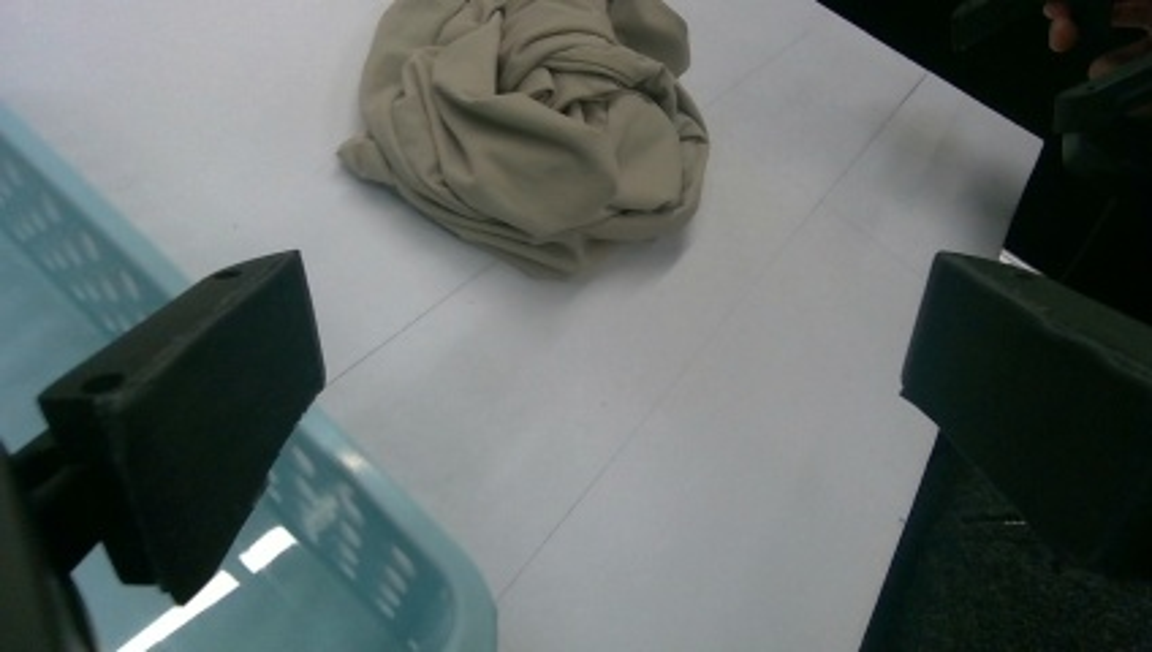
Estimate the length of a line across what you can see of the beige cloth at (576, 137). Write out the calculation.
True span: about 16.5 cm
Edges: (354, 137), (705, 137)
Span in pixels = 705 - 354 = 351 px
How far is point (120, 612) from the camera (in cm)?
15.5
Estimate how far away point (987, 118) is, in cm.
46.9
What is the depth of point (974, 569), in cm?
23.4
